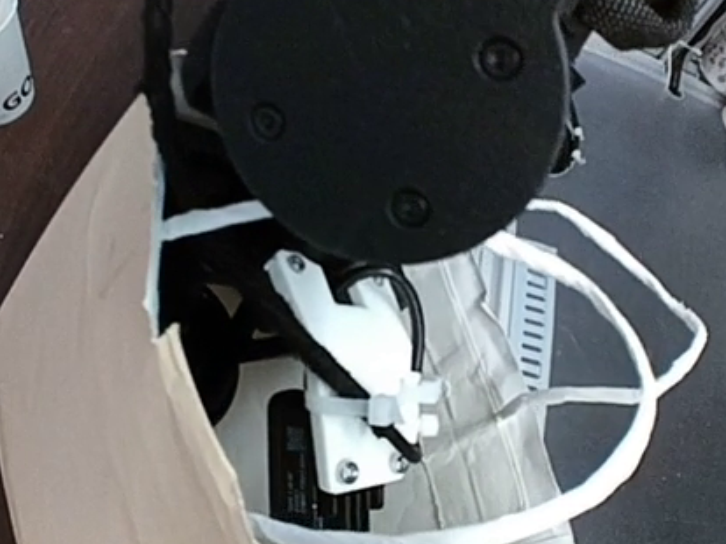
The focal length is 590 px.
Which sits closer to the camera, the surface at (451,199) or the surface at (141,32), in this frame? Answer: surface at (451,199)
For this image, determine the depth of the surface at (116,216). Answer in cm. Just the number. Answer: 17.8
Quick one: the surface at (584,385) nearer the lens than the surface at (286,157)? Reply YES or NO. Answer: NO
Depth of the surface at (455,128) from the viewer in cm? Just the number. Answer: 8.4
